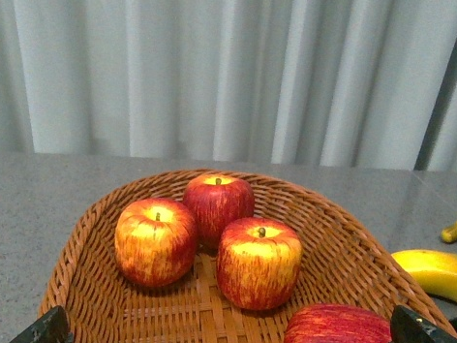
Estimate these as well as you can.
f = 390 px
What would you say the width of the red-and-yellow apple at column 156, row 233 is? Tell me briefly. The red-and-yellow apple at column 156, row 233: about 6.5 cm.
